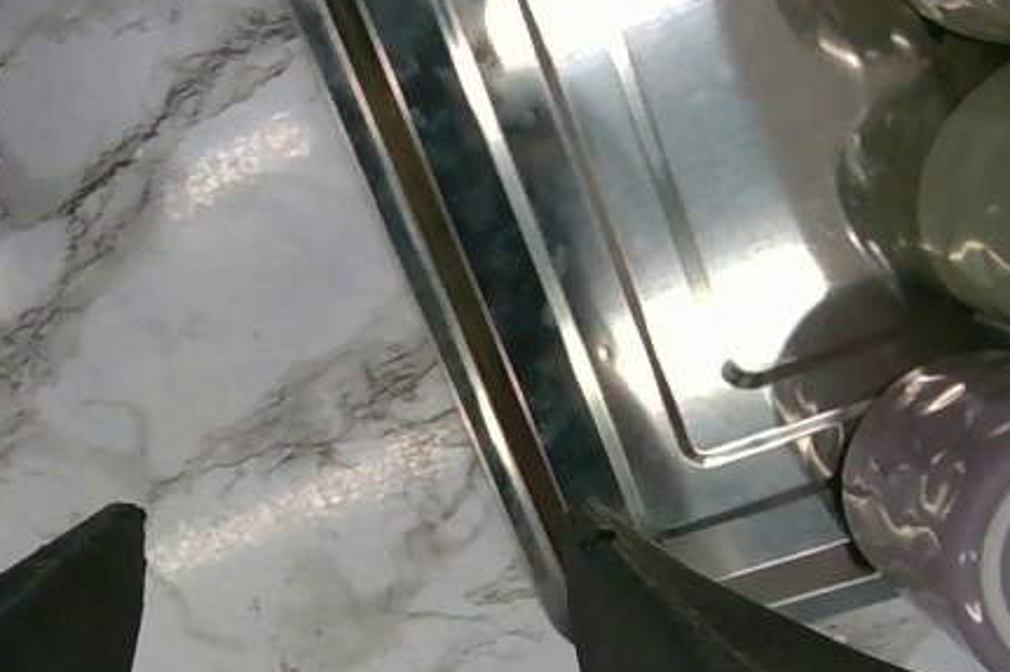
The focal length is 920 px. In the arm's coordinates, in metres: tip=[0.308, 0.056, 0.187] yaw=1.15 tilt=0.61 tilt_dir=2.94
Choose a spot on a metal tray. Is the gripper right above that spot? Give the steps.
Metal tray: at (643, 94)
Where the gripper would land: (445, 326)
Offset right in the image ≈ 0.060 m
Offset up in the image ≈ 0.074 m
Image right, in the arm's axes = (cos(yaw), sin(yaw)) = (cos(1.15), sin(1.15)) = (0.408, 0.913)
Image up, in the arm's axes = (-sin(yaw), cos(yaw)) = (-0.913, 0.408)
Move = offset right · image right + offset up · image up = 0.060 · (0.408, 0.913) + 0.074 · (-0.913, 0.408) = (-0.043, 0.085) m
Target = tip + move = (0.308, 0.056) + (-0.043, 0.085) = (0.265, 0.141) m
Distance to move = √((-0.043)² + 0.085²) = 0.095 m
Lined up (within 0.02 m)? 0.095 ≥ 0.02, so no
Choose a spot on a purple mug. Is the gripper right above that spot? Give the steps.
Purple mug: at (990, 464)
Where the gripper would land: (445, 326)
Offset right in the image ≈ 0.141 m
Offset up in the image ≈ -0.017 m
Image right, in the arm's axes = (cos(yaw), sin(yaw)) = (cos(1.15), sin(1.15)) = (0.408, 0.913)
Image up, in the arm's axes = (-sin(yaw), cos(yaw)) = (-0.913, 0.408)
Move = offset right · image right + offset up · image up = 0.141 · (0.408, 0.913) + (-0.017) · (-0.913, 0.408) = (0.073, 0.122) m
Target = tip + move = (0.308, 0.056) + (0.073, 0.122) = (0.381, 0.178) m
Distance to move = √(0.073² + 0.122²) = 0.142 m
Lined up (within 0.02 m)? 0.142 ≥ 0.02, so no
